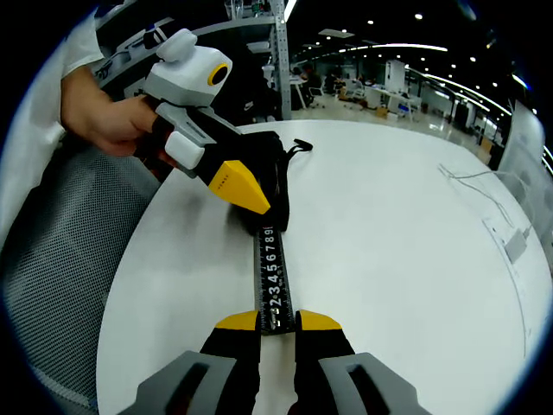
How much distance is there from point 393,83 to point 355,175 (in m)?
5.51

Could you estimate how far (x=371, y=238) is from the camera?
0.17m

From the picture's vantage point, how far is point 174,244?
0.604 ft

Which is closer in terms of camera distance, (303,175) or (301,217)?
(301,217)

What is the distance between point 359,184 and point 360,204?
4.1 centimetres

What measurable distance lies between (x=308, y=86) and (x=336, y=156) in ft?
14.55

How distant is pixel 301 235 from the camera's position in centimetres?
17.6

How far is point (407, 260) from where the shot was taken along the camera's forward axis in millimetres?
146

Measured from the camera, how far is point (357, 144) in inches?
12.32

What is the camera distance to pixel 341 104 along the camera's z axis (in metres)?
3.46

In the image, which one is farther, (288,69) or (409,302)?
(288,69)

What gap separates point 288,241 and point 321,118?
10.192ft

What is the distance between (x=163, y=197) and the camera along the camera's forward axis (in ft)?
0.85

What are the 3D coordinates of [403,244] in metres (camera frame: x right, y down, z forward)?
(0.131, 0.025, 0.158)

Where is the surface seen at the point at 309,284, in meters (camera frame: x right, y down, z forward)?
(0.025, 0.053, 0.141)

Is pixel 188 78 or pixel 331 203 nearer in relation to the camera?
pixel 188 78

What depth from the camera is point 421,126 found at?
271.7 centimetres

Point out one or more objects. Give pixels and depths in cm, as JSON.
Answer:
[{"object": "case", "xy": [276, 183], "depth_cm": 16.4}, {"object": "blade", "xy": [272, 278], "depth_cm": 13.4}]
